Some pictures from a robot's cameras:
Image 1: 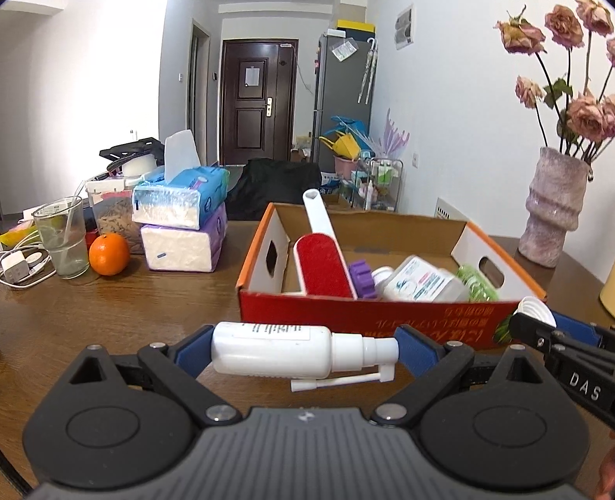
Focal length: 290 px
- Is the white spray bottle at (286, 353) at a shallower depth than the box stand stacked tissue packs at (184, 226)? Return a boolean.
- True
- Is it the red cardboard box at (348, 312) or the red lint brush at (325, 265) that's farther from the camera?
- The red lint brush.
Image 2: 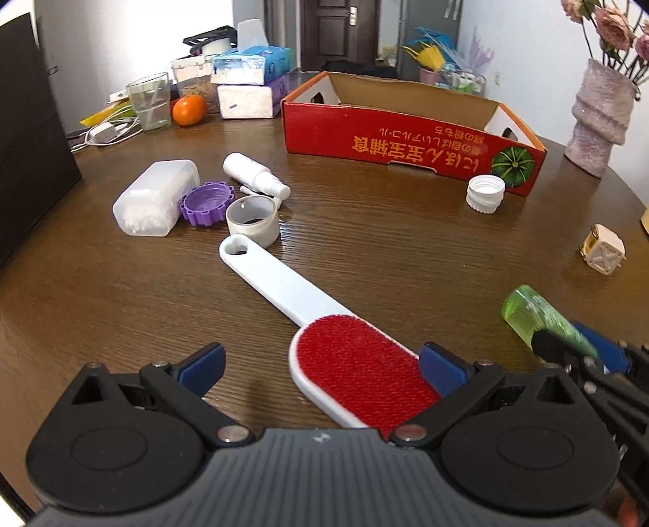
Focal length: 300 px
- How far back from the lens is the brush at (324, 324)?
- 6.6 inches.
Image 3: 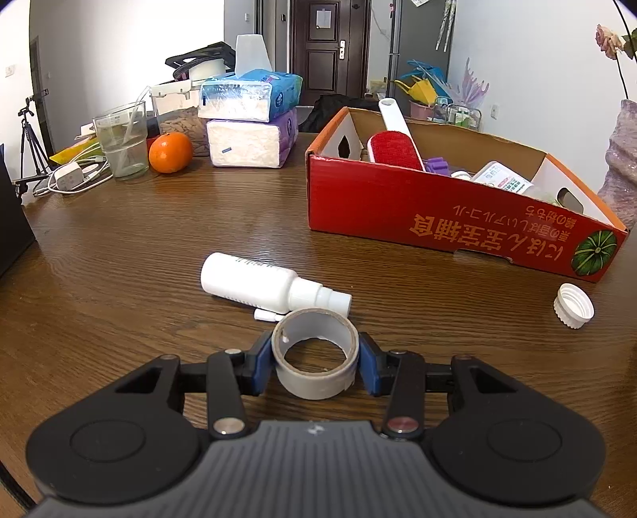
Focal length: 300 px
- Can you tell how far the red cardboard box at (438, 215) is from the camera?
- 8.6 inches.
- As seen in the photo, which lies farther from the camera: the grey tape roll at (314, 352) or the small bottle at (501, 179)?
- The small bottle.
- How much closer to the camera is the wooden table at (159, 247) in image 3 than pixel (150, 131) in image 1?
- 75.5 inches.
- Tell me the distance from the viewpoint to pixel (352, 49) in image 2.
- 144.8 inches.
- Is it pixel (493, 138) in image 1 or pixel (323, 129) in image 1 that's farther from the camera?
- Pixel (323, 129) in image 1.
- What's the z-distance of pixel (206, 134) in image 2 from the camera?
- 17.2 inches.
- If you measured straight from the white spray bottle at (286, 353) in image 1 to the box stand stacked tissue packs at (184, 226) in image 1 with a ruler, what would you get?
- 10.8 inches.
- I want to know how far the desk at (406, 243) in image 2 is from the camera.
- 10.2 inches.
